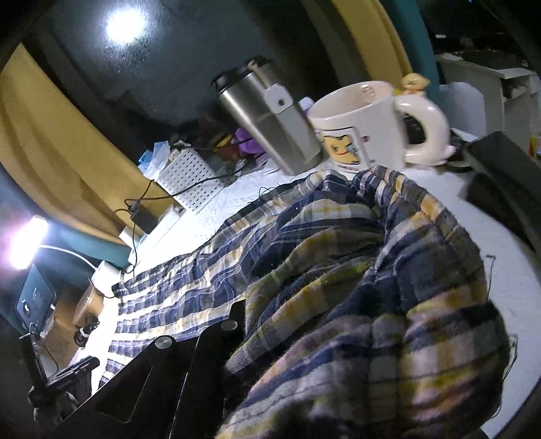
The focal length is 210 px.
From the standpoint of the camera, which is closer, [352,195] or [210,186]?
[352,195]

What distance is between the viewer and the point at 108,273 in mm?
448

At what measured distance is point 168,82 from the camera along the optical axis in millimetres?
366

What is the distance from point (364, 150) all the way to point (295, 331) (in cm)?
16.7

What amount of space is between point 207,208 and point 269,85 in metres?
0.267

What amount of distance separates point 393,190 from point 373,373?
0.283 ft

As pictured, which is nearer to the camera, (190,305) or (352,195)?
(352,195)

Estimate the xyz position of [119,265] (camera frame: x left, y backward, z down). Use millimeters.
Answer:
(426, -476, 97)

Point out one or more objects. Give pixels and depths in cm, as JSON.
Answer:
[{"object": "bear mug", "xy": [365, 135], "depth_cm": 15.4}, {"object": "steel tumbler", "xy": [271, 125], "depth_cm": 22.6}]

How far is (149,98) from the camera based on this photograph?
14.47 inches

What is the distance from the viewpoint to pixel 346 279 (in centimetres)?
7.4

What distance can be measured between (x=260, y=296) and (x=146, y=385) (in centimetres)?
5.6

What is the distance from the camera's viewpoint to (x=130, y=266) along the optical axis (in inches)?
19.12

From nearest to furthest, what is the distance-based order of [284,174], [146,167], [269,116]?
[269,116] < [284,174] < [146,167]

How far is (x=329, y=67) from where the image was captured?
1.372 ft

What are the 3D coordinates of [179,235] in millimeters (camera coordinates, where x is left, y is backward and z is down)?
(181, -396, 10)

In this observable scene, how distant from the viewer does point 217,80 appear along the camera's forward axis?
7.54 inches

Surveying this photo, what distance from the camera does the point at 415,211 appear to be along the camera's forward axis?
0.236 feet
